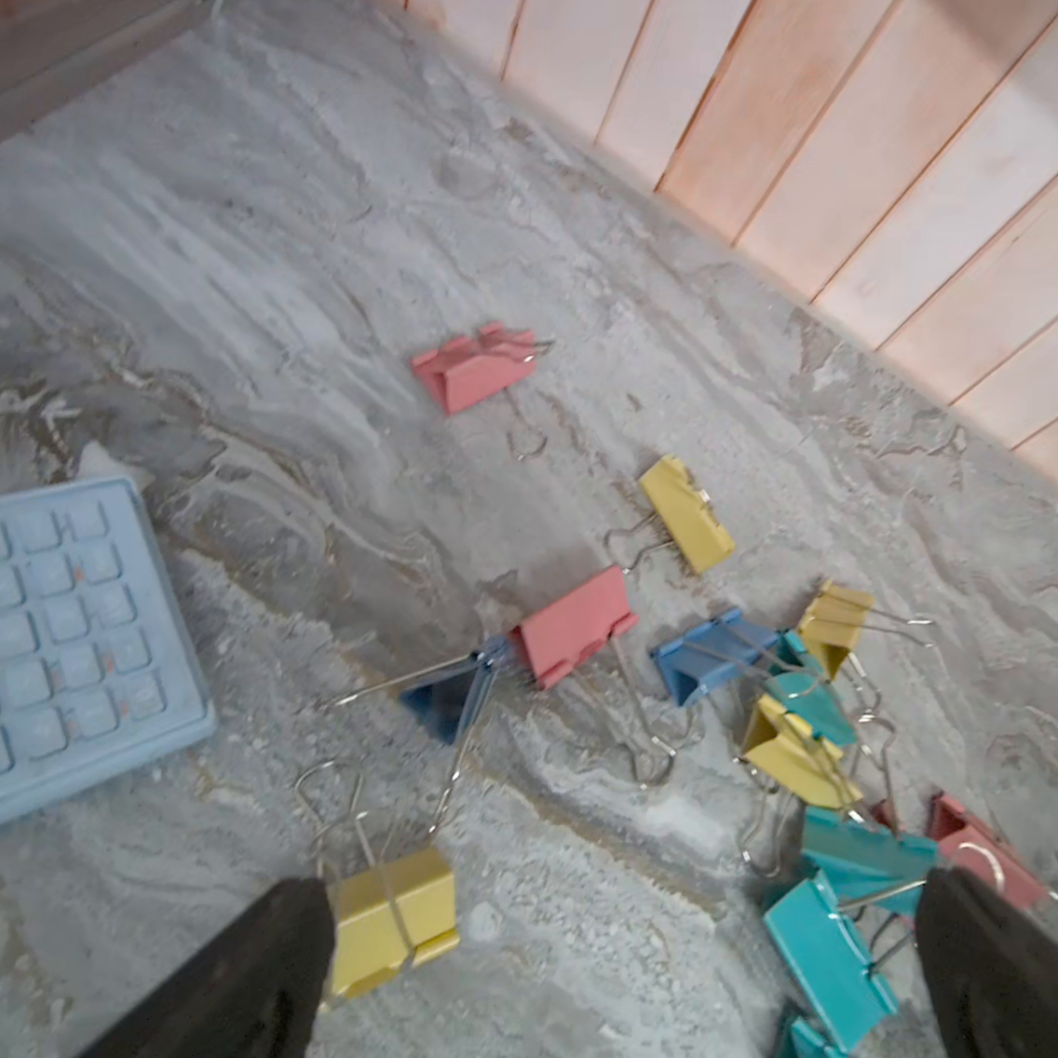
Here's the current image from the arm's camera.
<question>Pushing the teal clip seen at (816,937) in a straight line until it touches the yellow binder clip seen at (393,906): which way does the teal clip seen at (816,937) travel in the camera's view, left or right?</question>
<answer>left</answer>
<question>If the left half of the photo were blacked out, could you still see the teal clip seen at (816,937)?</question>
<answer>yes</answer>
